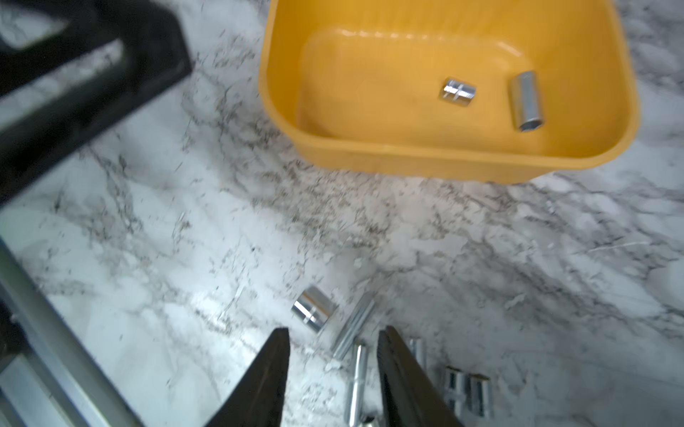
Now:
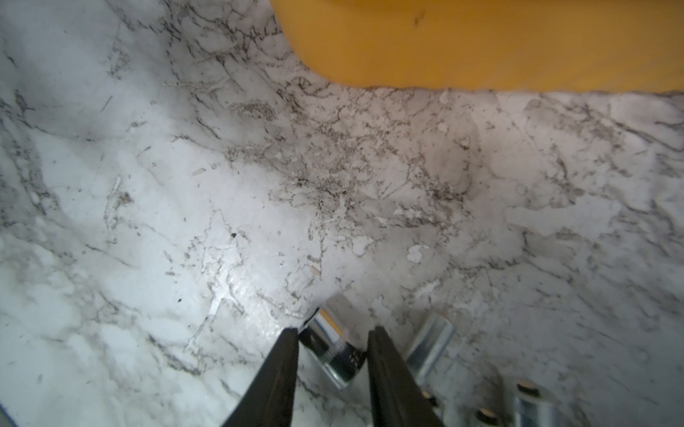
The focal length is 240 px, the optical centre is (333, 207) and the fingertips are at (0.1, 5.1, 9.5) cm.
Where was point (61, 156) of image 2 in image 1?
[146, 196]
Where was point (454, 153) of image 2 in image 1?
[381, 207]
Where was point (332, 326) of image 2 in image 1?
[309, 303]
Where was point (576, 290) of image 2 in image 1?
[444, 285]
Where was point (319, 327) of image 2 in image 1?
[301, 304]
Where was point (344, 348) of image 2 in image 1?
[315, 313]
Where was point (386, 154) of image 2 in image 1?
[344, 206]
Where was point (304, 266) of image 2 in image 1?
[294, 268]
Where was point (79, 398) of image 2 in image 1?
[147, 350]
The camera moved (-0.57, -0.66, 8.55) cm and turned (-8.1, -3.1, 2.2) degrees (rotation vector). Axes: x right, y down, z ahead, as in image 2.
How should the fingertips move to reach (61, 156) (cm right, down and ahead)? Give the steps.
Match in image 1: (146, 196)
Lens distortion: small
Without the rotation = (146, 196) rotated by (8.1, 3.1, -2.2) degrees = (163, 169)
Shift in x = 163 - 61 = 102 px
Pixels from centre = 163 - 333 = -170 px
Depth = (focal length · move right - pixels from centre · move ahead) / shift = (240 · (-0.57) - (-170) · 8.55) / 102 = (-136.8 - (-1453.5)) / 102 = 1316.7 / 102 = 12.9 cm
Right of the camera ≈ -14.7 cm
Down from the camera ≈ -2.5 cm
Offset = (right, down, depth) - fingertips = (-14.7, -2.5, 12.9) - (0.1, 5.1, 9.5) = (-14.8, -7.6, 3.4) cm
Would closing now pinch that exact spot? no
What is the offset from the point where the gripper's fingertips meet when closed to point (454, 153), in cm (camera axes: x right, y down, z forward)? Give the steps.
Match in image 1: (381, 207)
Lens distortion: small
Without the rotation = (381, 207) rotated by (8.1, 3.1, -2.2) degrees = (395, 170)
Shift in x = 395 - 454 = -59 px
Pixels from centre = 395 - 333 = 62 px
Depth = (focal length · move right - pixels from centre · move ahead) / shift = (240 · (-0.57) - 62 · 8.55) / (-59) = (-136.8 - 530.1) / (-59) = -666.9 / (-59) = 11.3 cm
Right of the camera = (x - centre x) · depth / focal length = (454 - 333) · 11.3 / 240 = 5.7 cm
Down from the camera = (y - centre y) · depth / focal length = (153 - 207) · 11.3 / 240 = -2.5 cm
Offset = (right, down, depth) - fingertips = (5.7, -2.5, 11.3) - (0.1, 5.1, 9.5) = (5.6, -7.6, 1.8) cm
Would closing now pinch that exact spot? no
